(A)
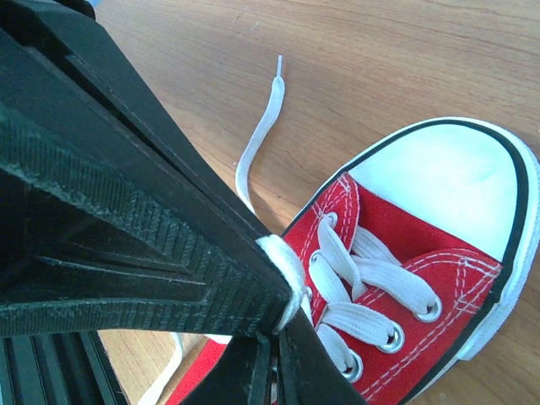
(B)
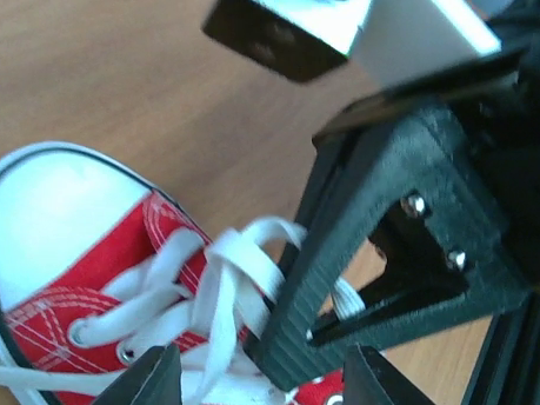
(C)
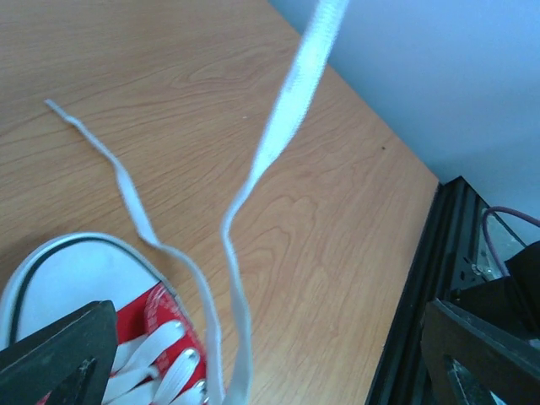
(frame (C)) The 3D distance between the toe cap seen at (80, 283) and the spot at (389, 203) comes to 370 mm.
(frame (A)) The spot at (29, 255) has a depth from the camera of 79 mm.
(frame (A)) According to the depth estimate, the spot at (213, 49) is 306 mm from the camera.
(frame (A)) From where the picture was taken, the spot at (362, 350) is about 102 mm away.
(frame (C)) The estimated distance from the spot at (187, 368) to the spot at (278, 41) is 473 mm.
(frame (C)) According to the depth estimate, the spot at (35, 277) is 149 mm from the camera.
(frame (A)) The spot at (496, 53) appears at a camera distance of 175 mm.
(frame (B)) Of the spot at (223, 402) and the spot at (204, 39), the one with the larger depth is the spot at (204, 39).
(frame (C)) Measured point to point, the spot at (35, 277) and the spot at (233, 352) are 130 mm apart.
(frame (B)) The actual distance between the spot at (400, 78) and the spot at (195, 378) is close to 113 mm.
